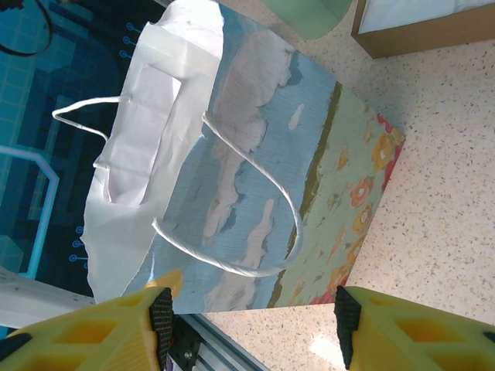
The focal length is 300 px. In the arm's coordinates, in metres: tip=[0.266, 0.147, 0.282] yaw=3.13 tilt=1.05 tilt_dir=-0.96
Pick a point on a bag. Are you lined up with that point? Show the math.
Bag: at (289, 148)
Spot straight below the gripper: (465, 291)
Gap right in the image ≈ -0.059 m
Gap up in the image ≈ 0.105 m
Image right, in the arm's axes = (cos(yaw), sin(yaw)) = (cos(3.13), sin(3.13)) = (-1.000, 0.012)
Image up, in the arm's axes = (-sin(yaw), cos(yaw)) = (-0.012, -1.000)
Move = gap right · image right + gap up · image up = -0.059 · (-1.000, 0.012) + 0.105 · (-0.012, -1.000) = (0.058, -0.106) m
Goal = tip + move = (0.266, 0.147) + (0.058, -0.106) = (0.324, 0.041) m
Length of the move = √(0.058² + (-0.106)²) = 0.121 m
Lined up (within 0.02 m)? 0.121 ≥ 0.02, so no
